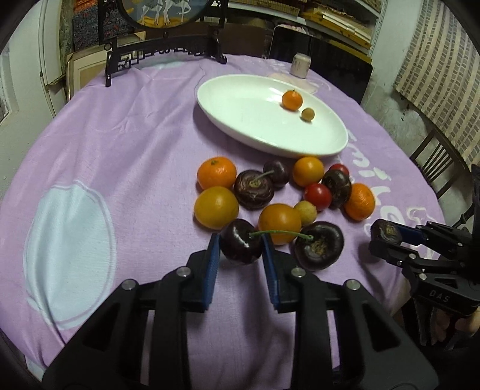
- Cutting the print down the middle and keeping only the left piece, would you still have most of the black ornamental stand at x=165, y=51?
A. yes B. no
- A.
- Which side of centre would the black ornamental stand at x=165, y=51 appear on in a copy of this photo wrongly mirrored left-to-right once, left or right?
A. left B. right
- B.
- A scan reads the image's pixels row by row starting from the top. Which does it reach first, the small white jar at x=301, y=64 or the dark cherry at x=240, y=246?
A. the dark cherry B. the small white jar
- B.
